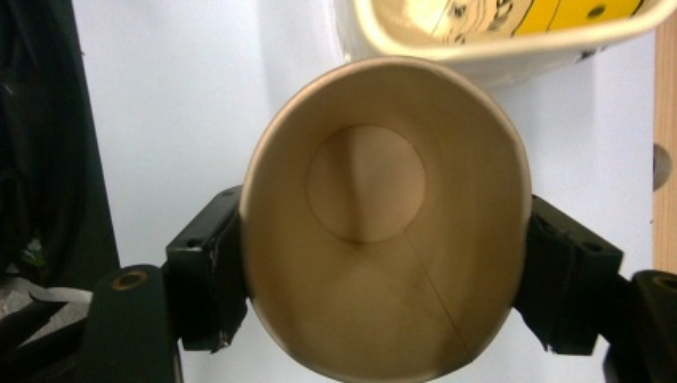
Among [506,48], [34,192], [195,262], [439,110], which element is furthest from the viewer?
[34,192]

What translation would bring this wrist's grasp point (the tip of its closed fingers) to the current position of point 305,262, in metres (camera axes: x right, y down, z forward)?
(-0.020, 0.017, 0.003)

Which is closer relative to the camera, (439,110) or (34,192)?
(439,110)

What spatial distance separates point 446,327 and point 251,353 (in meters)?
0.290

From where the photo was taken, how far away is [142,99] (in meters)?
0.300

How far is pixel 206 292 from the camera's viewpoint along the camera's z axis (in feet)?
0.224

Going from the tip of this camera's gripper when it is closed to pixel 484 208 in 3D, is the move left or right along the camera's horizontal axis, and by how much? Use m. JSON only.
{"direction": "right", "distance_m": 0.031}

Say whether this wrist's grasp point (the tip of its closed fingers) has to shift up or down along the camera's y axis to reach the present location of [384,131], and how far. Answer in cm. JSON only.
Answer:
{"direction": "up", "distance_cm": 3.1}

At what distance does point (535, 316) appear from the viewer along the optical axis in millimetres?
79

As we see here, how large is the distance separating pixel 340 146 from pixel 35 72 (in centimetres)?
33.6

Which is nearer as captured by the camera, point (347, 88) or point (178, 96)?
point (347, 88)

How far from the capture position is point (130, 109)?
0.987 feet

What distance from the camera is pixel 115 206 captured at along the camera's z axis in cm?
31.1

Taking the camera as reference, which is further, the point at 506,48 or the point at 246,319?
the point at 246,319

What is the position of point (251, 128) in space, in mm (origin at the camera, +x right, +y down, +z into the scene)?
(-76, -55, 307)

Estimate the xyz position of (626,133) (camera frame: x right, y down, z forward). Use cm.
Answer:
(26.8, -5.4, 31.9)

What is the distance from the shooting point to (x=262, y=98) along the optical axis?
30.4 centimetres

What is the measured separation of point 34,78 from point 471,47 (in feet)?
1.228

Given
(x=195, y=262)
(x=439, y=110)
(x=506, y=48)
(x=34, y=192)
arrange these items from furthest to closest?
1. (x=34, y=192)
2. (x=506, y=48)
3. (x=439, y=110)
4. (x=195, y=262)

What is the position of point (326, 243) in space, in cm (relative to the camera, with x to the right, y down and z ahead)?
(-0.5, 2.2, 14.6)

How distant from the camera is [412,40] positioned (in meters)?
0.296

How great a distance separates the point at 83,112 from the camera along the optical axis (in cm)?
31.6

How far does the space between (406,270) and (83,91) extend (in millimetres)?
333

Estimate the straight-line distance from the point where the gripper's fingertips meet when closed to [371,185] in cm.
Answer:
4.1

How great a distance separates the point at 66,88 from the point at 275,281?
1.132 feet

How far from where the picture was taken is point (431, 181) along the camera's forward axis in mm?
140

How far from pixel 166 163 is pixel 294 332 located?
27.0 cm
